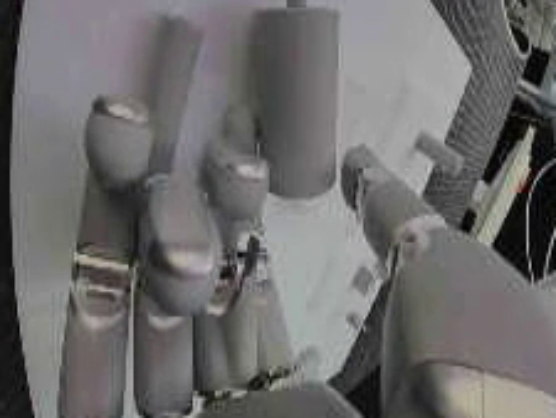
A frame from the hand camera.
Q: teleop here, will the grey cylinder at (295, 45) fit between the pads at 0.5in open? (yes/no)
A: no
